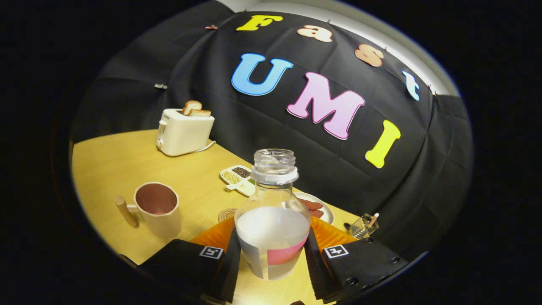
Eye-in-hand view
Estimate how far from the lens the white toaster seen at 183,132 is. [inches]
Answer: 15.0 in.
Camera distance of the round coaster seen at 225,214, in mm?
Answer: 286 mm.
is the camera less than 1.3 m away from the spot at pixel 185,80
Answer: Yes.
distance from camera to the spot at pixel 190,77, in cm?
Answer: 64.7 cm.
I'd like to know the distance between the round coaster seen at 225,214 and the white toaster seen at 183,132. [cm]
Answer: 32.6 cm.
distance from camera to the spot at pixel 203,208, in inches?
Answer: 11.0 in.
